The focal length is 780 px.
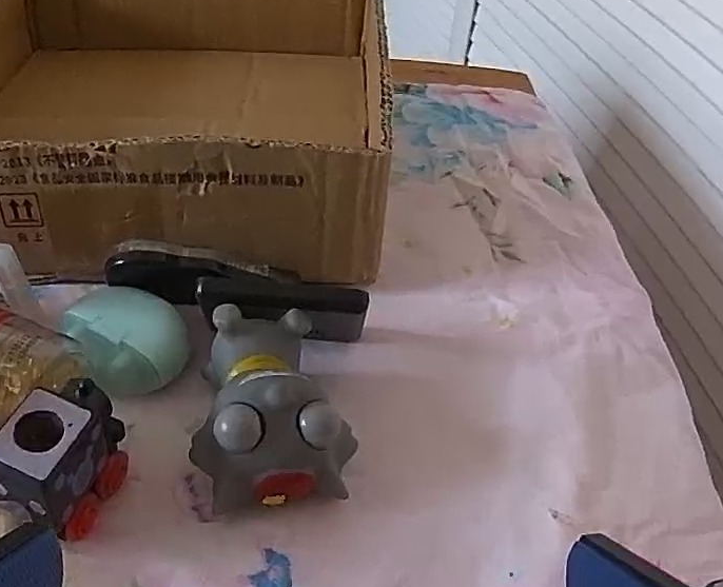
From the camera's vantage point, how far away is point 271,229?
34.1 centimetres

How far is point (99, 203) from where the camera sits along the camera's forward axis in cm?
32.9

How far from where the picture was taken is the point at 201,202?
0.332m

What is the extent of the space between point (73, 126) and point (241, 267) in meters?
0.181

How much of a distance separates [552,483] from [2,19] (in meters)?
0.435

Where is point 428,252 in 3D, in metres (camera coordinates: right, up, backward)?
(0.034, 0.021, -0.399)

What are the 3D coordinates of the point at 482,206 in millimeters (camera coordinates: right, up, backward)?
(67, 49, -432)

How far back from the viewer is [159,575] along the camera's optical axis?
9.93 inches

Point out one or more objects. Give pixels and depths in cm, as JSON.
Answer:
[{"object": "black remote", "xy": [281, 307], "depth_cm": 30.7}, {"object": "mint case", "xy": [129, 344], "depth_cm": 30.5}, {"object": "empty cardboard box", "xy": [134, 180], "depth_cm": 32.2}, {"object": "black cube toy", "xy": [55, 449], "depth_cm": 23.1}]

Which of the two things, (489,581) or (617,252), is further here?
(617,252)

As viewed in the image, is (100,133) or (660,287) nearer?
(100,133)

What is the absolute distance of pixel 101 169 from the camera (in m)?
0.317

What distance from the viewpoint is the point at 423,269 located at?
38.8 cm

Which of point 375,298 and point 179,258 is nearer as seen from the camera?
point 179,258

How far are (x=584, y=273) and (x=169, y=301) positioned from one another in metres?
0.208

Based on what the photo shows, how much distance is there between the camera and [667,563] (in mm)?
267

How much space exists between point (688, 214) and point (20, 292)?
17.84 inches

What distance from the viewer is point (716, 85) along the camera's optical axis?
0.493 meters
